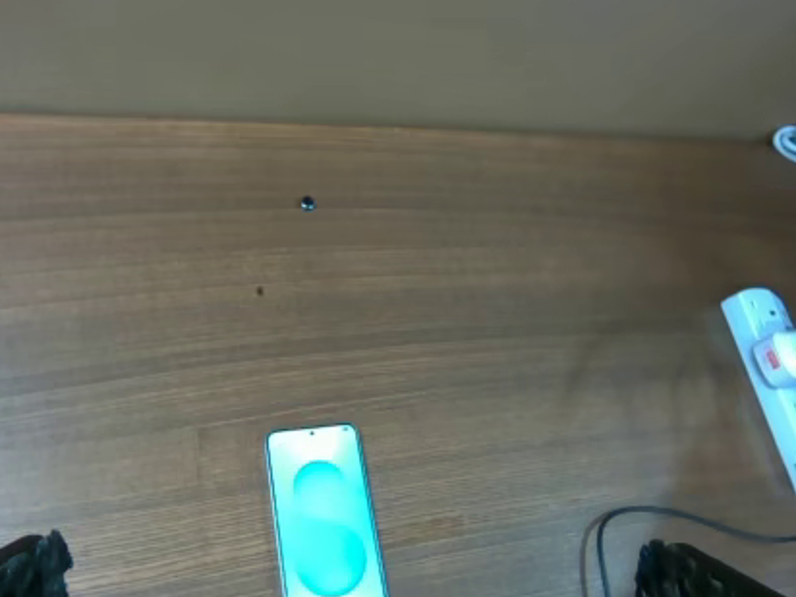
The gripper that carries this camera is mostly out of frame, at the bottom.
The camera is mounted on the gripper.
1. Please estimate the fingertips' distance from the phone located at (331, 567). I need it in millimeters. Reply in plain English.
The straight-line distance between the gripper tips and the phone located at (331, 567) is 357mm.
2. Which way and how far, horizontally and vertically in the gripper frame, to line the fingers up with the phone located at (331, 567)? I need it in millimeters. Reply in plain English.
To center the phone located at (331, 567) on the tool axis, the gripper moves 23mm left and 253mm down.
